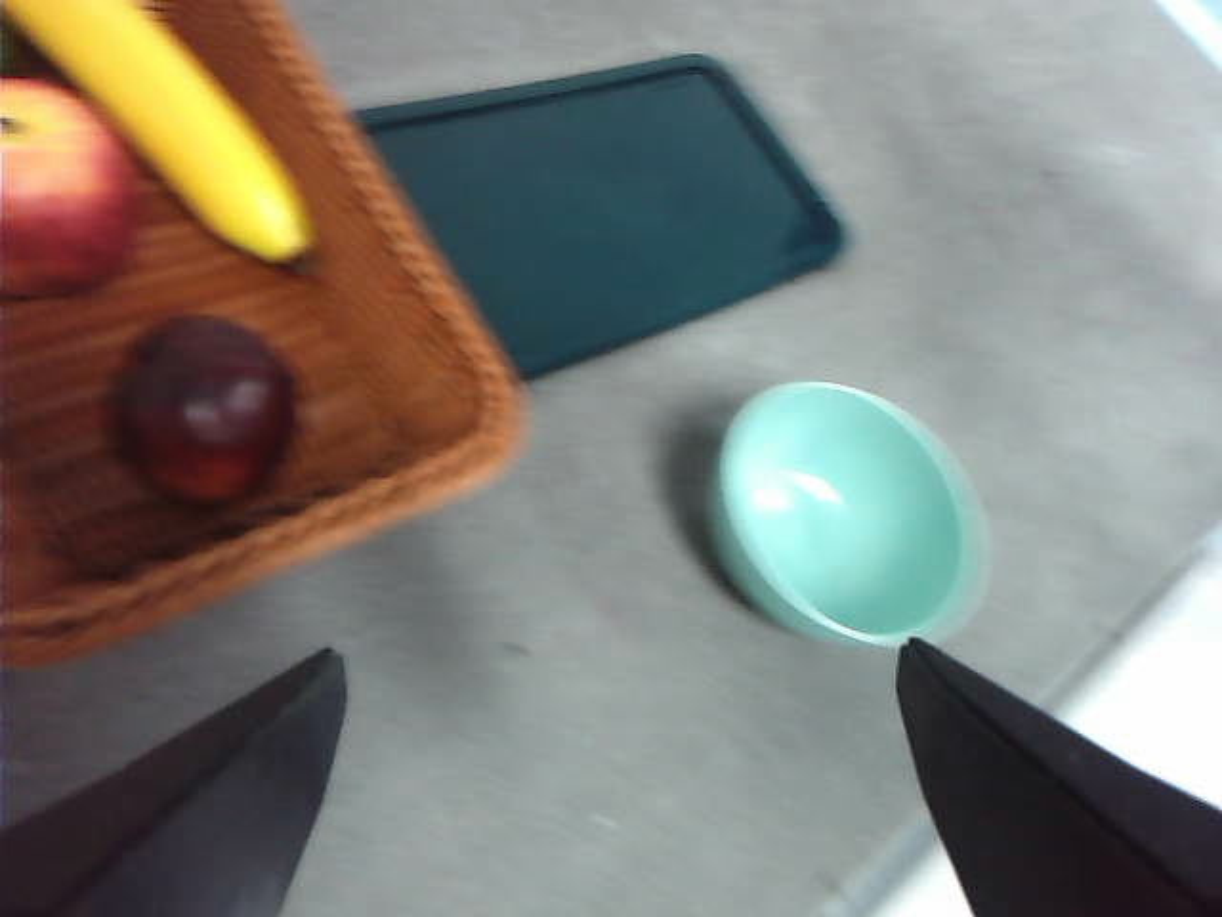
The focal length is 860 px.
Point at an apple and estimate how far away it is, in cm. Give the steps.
Pixel: (56, 186)
Edge pixels: (68, 94), (68, 291)
Apparent size = 291 - 94 = 197 px
Real size ~ 6.9 cm
Depth = focal length * real size / apparent size = 860 * 6.9 / 197 = 30.1 cm
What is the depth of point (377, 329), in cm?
36.1
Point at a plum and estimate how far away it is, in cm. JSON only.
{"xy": [209, 407], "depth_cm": 28.6}
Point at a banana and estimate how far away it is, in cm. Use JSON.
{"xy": [161, 115], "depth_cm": 33.8}
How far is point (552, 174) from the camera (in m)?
0.469
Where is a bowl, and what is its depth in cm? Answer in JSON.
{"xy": [856, 512], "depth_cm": 43.6}
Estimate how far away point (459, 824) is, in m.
0.319
